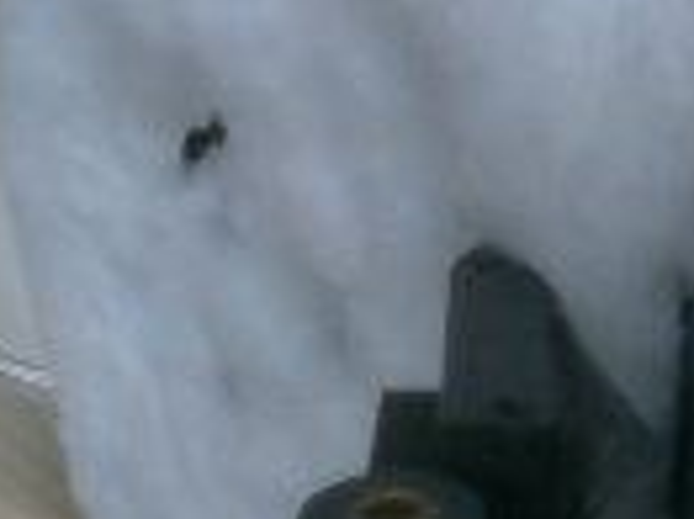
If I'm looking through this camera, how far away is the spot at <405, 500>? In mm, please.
72

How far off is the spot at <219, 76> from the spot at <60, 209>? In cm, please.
3.9

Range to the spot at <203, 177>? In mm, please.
135

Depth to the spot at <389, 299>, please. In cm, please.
11.9

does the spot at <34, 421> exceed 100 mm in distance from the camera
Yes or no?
yes

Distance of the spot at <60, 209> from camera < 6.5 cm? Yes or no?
no

